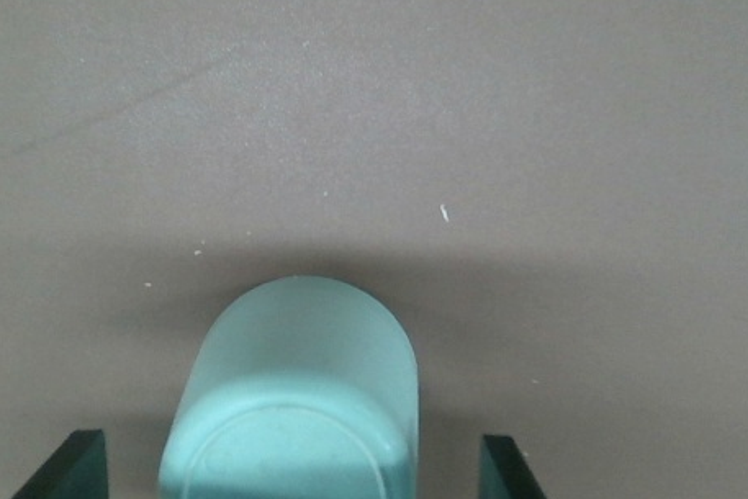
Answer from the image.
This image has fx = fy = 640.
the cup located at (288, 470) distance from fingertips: 1.4 in.
